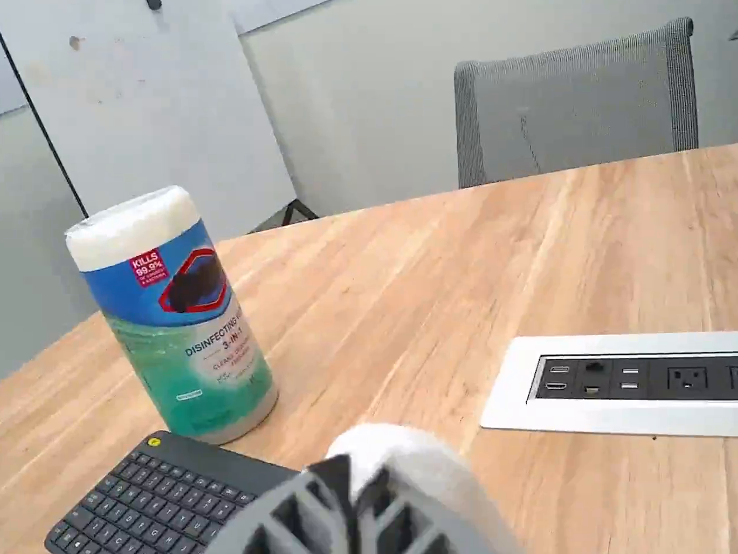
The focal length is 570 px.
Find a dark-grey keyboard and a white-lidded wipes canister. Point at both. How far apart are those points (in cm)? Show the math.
Dark-grey keyboard: at (167, 498), depth ≈ 42.4 cm
White-lidded wipes canister: at (147, 257), depth ≈ 42.4 cm
Offset across the image ≈ 18.5 cm
Depth offset = 42.4 − 42.4 = 0.0 cm
Total distance = √(offset across the image² + depth offset²) = √(18.5² + 0.0²) = 18.5 cm
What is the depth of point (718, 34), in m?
1.99
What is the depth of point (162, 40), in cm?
233.0
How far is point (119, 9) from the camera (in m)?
2.15
